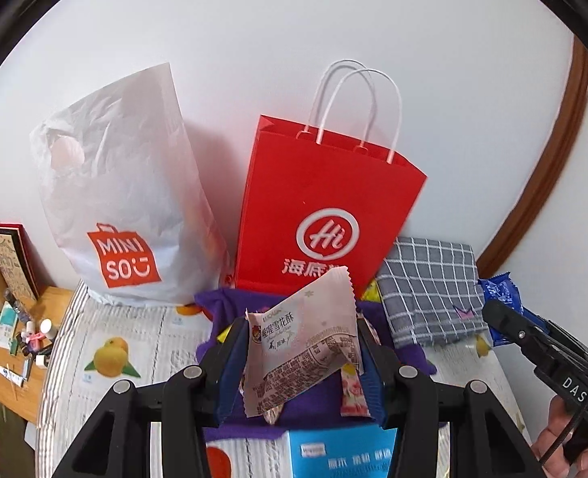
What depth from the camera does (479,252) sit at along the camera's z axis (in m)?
0.587

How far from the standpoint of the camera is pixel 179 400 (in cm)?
5.8

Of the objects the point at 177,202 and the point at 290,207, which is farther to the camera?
the point at 290,207

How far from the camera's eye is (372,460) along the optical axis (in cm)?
17.6

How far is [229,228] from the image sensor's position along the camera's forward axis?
430 millimetres

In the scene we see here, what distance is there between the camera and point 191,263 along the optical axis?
29.9 centimetres

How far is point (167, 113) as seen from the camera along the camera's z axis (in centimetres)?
19.6

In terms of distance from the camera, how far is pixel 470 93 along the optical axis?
0.305 metres

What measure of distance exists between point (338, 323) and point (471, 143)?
1.582 ft

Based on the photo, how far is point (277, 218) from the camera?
301 mm

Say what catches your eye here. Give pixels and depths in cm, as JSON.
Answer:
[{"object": "fruit-print cover", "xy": [114, 364], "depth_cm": 23.6}, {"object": "pink snack packet", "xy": [304, 344], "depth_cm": 9.7}, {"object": "purple cloth", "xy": [304, 413], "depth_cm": 26.2}]

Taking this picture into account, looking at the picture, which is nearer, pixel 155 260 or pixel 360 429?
pixel 360 429

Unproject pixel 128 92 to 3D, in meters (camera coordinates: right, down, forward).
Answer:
(-0.133, -0.122, 0.142)

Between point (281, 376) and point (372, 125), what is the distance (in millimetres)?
367

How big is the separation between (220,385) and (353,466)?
22.7 centimetres

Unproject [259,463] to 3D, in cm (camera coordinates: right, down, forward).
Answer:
(-4.2, 25.5, 19.8)

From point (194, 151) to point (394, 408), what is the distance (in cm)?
37.7

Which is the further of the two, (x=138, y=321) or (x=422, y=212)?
(x=422, y=212)
